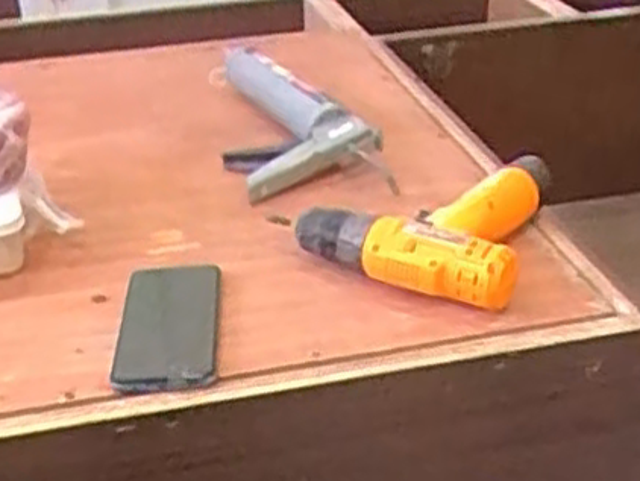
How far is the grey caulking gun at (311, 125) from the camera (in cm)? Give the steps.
Edge pixels: (226, 165), (387, 167)
Actual span across the view ≈ 17.7 cm
Apparent span = sqrt((387 - 226)^2 + (167 - 165)^2) = 161 px
Focal length ≈ 980 px
Distance = focal length * actual span / apparent span = 980 * 17.7 / 161 = 107.7 cm
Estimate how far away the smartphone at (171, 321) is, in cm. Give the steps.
Edge pixels: (165, 267), (165, 391)
Actual span across the view ≈ 9.3 cm
Apparent span = 391 - 267 = 124 px
Distance = focal length * actual span / apparent span = 980 * 9.3 / 124 = 73.5 cm
